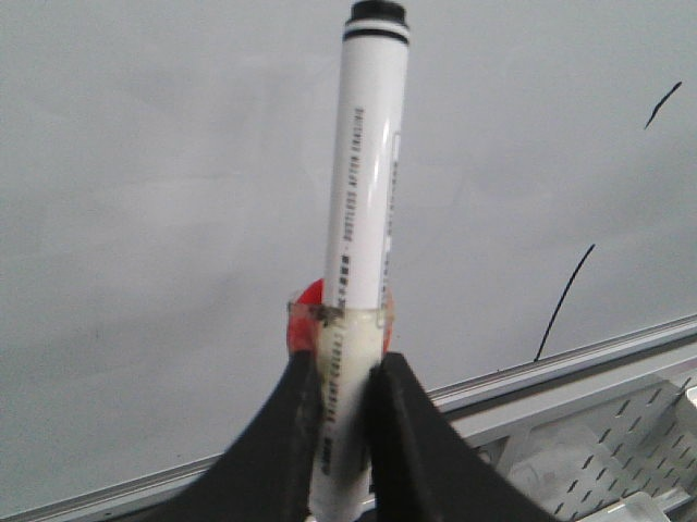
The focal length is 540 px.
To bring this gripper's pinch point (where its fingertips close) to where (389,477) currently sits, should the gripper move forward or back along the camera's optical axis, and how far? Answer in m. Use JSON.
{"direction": "back", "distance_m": 0.029}

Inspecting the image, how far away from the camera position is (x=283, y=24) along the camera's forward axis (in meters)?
0.164

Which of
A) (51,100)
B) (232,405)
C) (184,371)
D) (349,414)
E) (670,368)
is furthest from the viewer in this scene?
(670,368)

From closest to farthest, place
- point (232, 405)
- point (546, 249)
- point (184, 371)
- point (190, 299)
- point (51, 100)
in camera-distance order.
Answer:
1. point (51, 100)
2. point (190, 299)
3. point (184, 371)
4. point (232, 405)
5. point (546, 249)

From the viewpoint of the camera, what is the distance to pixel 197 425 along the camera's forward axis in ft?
0.831

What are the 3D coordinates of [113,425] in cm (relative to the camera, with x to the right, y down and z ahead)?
(-10.0, 7.9, 23.1)

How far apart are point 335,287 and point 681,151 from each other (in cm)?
24.6

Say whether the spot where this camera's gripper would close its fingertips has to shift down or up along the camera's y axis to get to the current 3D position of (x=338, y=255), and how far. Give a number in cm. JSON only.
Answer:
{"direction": "up", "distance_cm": 3.0}

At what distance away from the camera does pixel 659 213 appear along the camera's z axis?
308 millimetres

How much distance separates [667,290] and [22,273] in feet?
1.226

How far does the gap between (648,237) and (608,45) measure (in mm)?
142

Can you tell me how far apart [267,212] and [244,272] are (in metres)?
0.028

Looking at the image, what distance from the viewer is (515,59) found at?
0.206 metres

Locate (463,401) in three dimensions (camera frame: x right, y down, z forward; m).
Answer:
(0.070, 0.100, 0.332)

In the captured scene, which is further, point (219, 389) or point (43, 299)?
point (219, 389)

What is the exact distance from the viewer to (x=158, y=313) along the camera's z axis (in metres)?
0.206

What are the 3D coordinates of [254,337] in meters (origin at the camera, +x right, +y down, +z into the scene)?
(-0.041, 0.043, 0.234)

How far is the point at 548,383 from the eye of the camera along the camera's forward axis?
1.319 feet

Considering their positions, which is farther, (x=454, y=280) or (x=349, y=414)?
(x=454, y=280)

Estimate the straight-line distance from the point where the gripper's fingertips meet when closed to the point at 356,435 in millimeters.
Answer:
12

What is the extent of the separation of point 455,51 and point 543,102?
5.3cm

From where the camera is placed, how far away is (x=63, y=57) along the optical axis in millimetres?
146

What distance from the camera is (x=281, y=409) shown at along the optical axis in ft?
0.286

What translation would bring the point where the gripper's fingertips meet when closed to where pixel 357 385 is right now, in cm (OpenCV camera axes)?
(0.2, 0.0, 0.4)

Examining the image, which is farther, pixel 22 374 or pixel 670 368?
pixel 670 368

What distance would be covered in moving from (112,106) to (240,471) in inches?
4.89

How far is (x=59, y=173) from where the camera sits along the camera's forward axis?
0.533 ft
